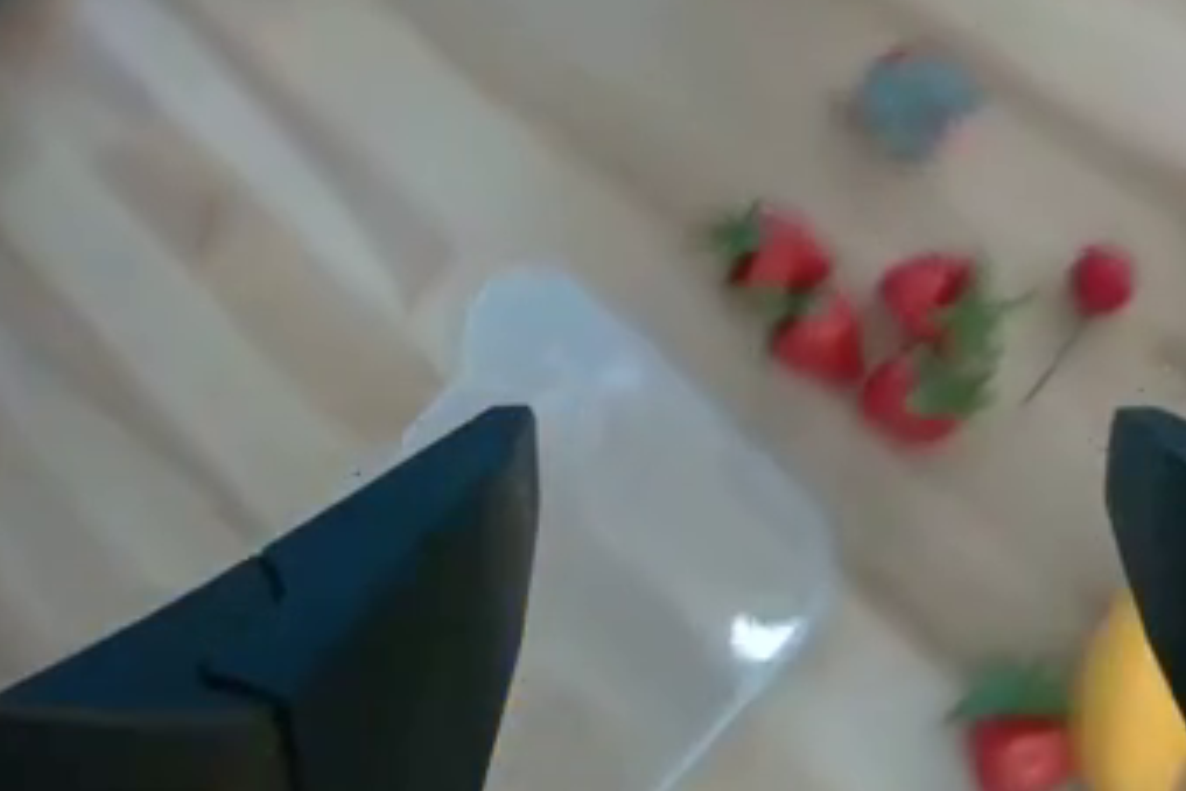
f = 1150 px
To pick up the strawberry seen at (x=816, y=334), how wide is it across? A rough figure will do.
~1 inch

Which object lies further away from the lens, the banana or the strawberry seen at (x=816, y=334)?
The strawberry

